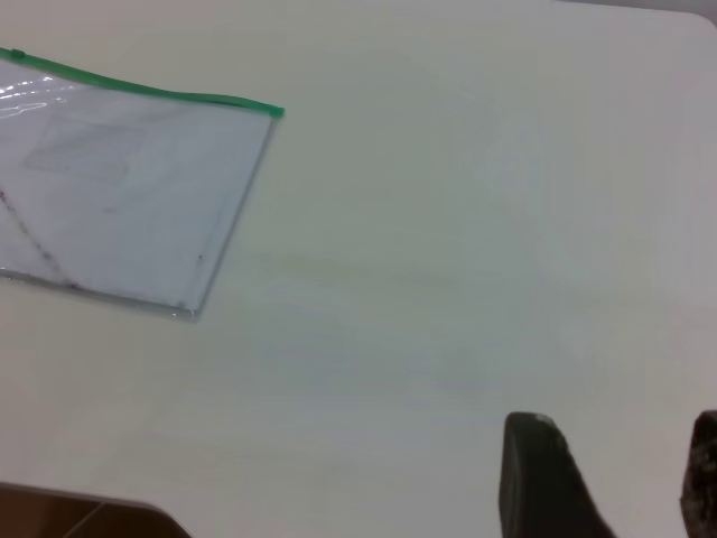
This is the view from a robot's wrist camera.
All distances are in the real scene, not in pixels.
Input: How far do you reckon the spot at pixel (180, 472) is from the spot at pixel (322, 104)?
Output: Approx. 345 millimetres
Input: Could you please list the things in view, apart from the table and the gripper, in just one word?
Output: Pouch
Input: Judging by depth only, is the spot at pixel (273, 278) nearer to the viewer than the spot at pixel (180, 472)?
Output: Nope
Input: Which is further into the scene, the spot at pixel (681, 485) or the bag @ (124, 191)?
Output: The bag @ (124, 191)
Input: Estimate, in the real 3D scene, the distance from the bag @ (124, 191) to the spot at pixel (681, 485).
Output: Approx. 480 millimetres
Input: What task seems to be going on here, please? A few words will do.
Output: Possibly approaching an item to handle it
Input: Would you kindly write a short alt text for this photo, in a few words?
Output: Clear green-edged zip pouch on a pale table
